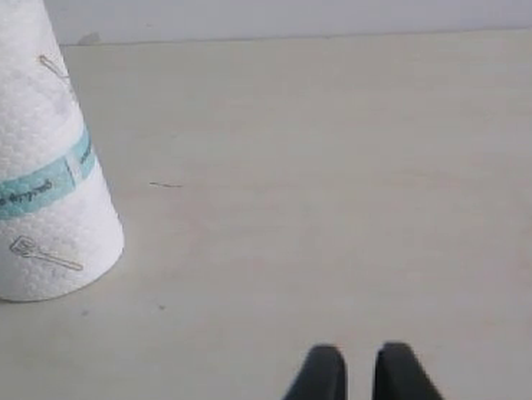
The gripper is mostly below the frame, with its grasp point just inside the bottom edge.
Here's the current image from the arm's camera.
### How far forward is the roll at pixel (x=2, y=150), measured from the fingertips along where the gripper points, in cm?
22.0 cm.

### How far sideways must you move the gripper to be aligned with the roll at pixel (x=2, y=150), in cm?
16.6 cm to the left.

